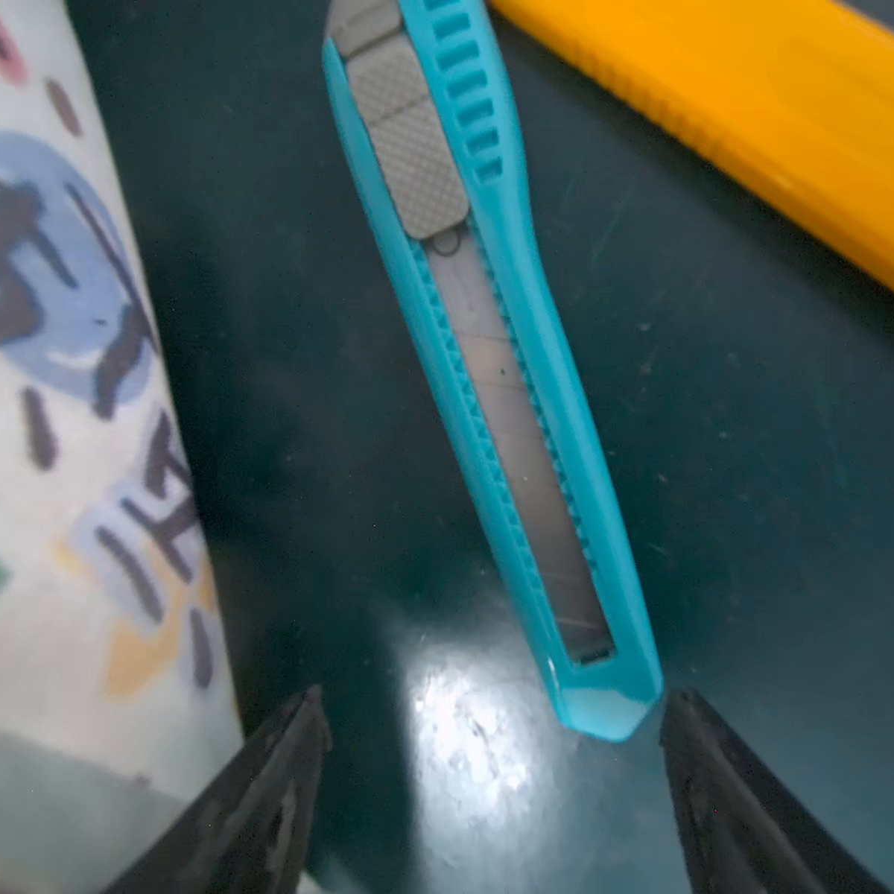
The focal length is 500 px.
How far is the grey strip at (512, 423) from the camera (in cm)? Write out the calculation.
Real size ≈ 8.3 cm
Edge pixels: (445, 233), (596, 658)
Apparent size = √((596 − 445)² + (658 − 233)²) = 451 px
Distance = focal length × real size ÷ apparent size = 500 × 8.3 ÷ 451 = 9.2 cm
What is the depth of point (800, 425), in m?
0.10
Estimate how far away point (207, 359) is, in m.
0.12
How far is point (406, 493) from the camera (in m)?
0.11
